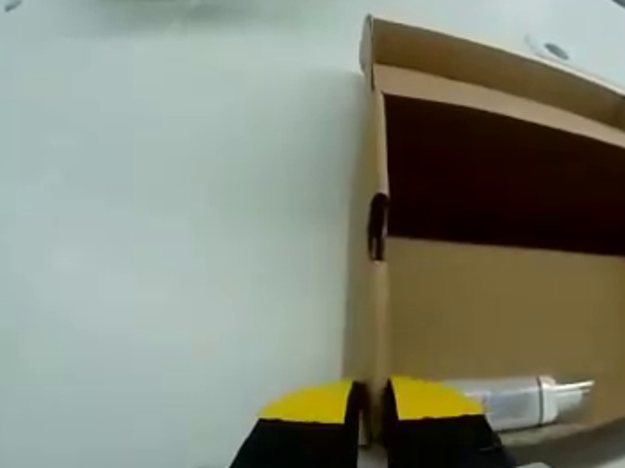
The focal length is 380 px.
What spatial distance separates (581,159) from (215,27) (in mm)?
373

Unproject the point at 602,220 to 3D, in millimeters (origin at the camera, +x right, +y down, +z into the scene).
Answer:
(211, -7, 217)

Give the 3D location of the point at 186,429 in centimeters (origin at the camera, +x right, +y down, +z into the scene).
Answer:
(-6.9, 10.1, 17.0)

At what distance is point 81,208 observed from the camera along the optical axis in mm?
234

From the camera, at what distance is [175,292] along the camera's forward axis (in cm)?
20.9

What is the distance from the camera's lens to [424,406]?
0.287ft

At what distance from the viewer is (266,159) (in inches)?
10.38

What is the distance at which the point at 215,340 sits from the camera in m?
0.196

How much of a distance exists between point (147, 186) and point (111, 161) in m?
0.045

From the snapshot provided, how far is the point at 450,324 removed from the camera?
7.99 inches

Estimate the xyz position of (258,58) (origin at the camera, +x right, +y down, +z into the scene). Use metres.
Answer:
(-0.056, -0.165, 0.329)

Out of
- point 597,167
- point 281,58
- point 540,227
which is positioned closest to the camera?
point 597,167

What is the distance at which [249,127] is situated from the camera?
0.915 feet

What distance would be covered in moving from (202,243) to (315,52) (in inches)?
8.86

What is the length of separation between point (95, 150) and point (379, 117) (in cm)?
23.1

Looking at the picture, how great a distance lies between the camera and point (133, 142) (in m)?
0.268

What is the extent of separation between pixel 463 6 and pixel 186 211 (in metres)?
0.480

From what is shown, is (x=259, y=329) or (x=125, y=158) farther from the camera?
(x=125, y=158)

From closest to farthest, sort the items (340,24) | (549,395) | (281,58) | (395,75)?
(549,395) → (395,75) → (281,58) → (340,24)

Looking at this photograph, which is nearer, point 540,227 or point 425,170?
point 425,170

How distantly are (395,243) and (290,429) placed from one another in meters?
0.163

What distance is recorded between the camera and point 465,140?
0.590 feet

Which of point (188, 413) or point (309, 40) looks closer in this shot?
point (188, 413)
